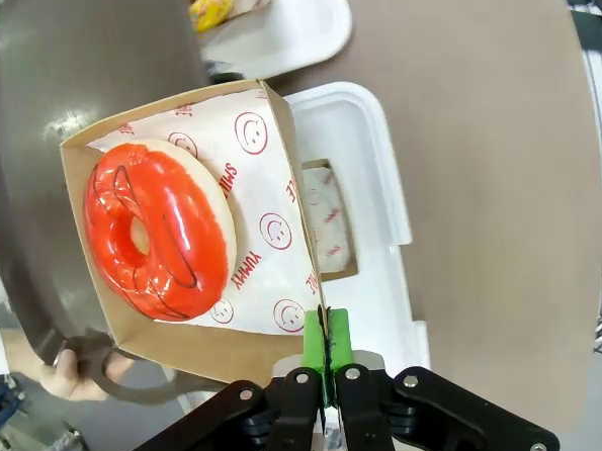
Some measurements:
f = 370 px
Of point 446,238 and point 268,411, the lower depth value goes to point 268,411.
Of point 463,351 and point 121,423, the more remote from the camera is point 121,423.
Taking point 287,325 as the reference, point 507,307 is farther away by 215 mm.
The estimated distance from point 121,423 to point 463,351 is 2786 mm.
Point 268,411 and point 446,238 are 346 mm apart.
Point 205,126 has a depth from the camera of 148 mm.
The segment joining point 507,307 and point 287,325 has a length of 342 mm.
